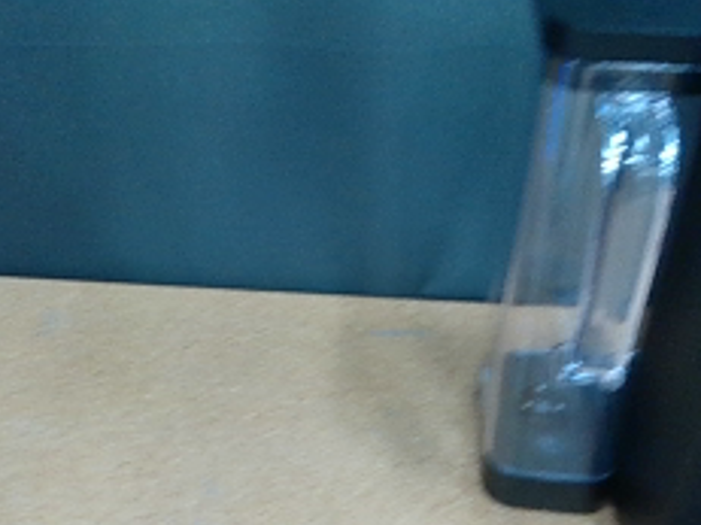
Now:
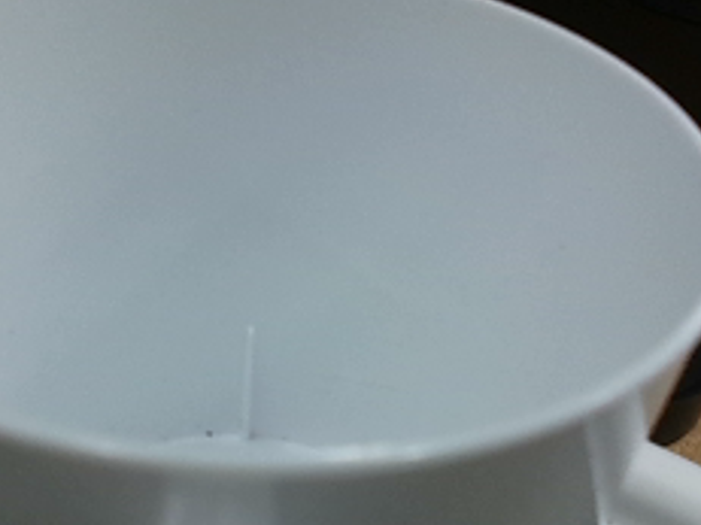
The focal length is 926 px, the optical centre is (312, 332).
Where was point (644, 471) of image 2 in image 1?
out of view
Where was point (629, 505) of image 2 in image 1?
out of view
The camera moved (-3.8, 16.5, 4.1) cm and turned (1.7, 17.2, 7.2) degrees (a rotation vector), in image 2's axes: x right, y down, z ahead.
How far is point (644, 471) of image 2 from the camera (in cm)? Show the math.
In image 1: out of view, so can't triangulate
Estimated depth ≈ 14.9 cm
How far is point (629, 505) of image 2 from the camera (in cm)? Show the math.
In image 1: out of view, so can't triangulate
Estimated depth ≈ 14.9 cm
